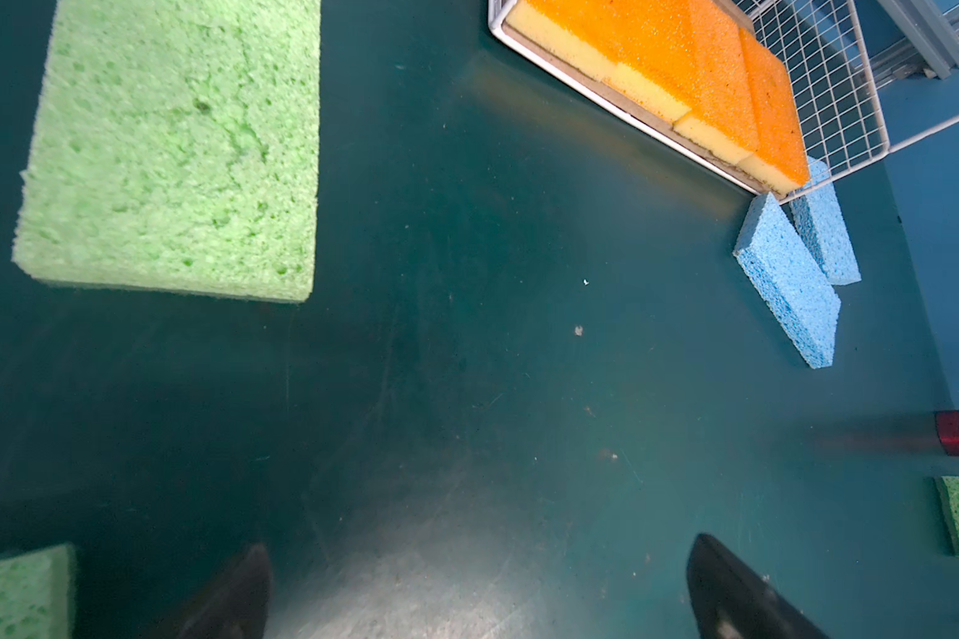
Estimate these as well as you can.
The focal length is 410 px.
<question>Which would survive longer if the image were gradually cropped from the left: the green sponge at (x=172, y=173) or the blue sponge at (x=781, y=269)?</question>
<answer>the blue sponge</answer>
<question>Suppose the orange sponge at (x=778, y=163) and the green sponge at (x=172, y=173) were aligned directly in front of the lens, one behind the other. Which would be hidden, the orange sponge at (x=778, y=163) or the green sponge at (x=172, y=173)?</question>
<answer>the orange sponge</answer>
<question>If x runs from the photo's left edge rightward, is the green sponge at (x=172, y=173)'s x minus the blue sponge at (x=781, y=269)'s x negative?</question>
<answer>yes</answer>
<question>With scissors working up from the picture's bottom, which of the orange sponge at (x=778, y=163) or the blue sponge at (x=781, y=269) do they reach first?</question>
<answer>the blue sponge</answer>
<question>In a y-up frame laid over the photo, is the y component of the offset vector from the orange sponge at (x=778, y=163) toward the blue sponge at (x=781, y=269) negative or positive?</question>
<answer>negative</answer>
